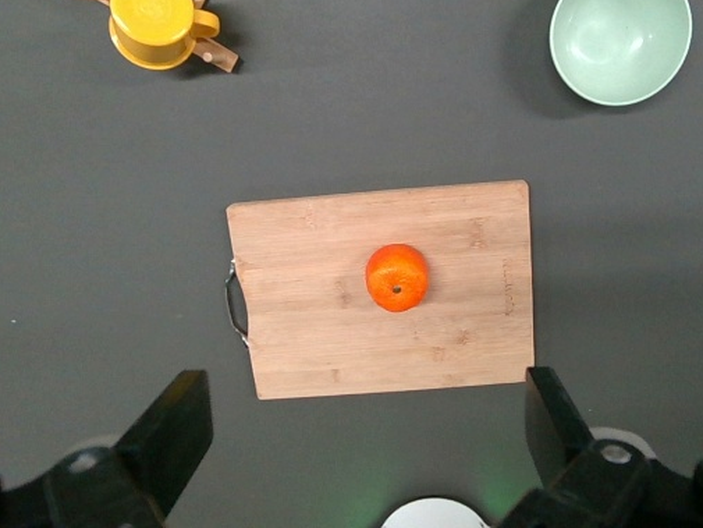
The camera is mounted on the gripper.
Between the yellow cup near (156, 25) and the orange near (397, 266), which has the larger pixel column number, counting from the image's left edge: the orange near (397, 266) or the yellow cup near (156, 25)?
the orange
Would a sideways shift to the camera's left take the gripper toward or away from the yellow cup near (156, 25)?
toward
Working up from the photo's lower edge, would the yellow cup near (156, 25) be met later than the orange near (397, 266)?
yes
